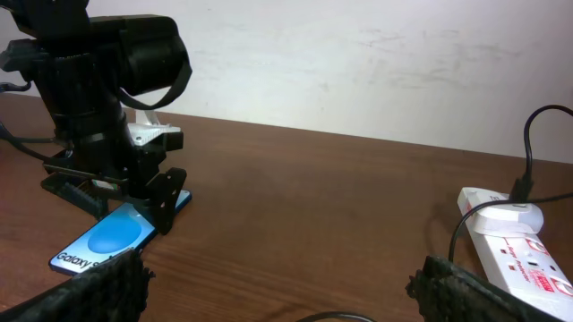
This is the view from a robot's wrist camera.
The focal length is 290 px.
1. If the robot turns its camera a little to the left, does the white elongated power strip @ (522, 269) move toward the middle of the view?
No
2. With x increasing rightward, is the step dx from the image centre to the phone @ (124, 232) positive?
No
3. Does the right side of the frame lie nearer to the white elongated power strip @ (522, 269) than the left side does?
Yes
4. Does a leftward nudge carry the phone @ (124, 232) away from the centre or toward the centre of the image?
Away from the centre
